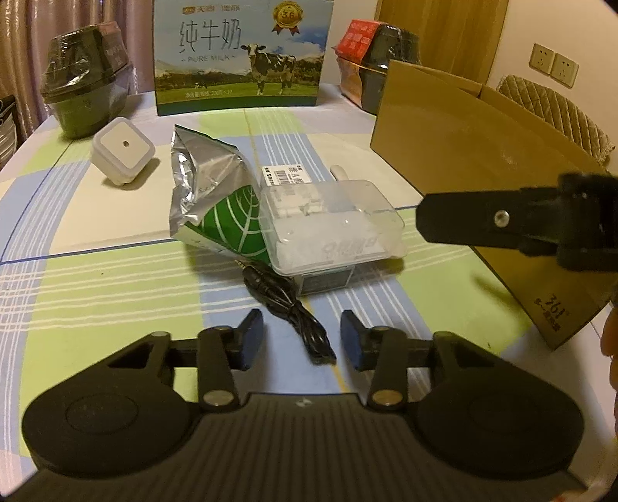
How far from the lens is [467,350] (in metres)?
0.080

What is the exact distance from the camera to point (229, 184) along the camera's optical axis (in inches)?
7.62

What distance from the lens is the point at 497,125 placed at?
0.188 m

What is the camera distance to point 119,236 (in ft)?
0.686

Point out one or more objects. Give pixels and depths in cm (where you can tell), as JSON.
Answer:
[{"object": "small barcode-labelled box", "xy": [288, 176], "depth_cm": 24.8}, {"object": "black cable", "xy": [294, 309]}, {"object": "silver-and-green foil bag", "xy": [216, 201], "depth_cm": 18.0}, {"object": "checked tablecloth", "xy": [116, 294], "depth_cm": 17.2}, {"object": "milk carton case", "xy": [240, 54], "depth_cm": 35.9}, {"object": "clear plastic box", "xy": [332, 228]}]

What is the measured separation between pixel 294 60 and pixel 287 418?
0.475m

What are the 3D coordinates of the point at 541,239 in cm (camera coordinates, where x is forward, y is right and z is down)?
(6.3, 7.0, -0.2)

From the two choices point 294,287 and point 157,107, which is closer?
point 294,287

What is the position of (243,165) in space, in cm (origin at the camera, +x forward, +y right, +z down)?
(21.1, -4.6, -6.1)

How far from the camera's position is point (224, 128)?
1.202 ft

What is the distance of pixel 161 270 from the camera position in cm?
19.4

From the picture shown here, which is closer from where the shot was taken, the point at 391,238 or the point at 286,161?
the point at 391,238

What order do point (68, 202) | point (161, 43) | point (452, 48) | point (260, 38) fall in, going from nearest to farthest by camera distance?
point (68, 202) → point (161, 43) → point (260, 38) → point (452, 48)

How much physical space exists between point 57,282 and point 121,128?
0.561 feet

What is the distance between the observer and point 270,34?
13.67 inches

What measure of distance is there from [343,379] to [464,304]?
0.398ft

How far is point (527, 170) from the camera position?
0.572ft

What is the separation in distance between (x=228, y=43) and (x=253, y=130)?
0.496 feet
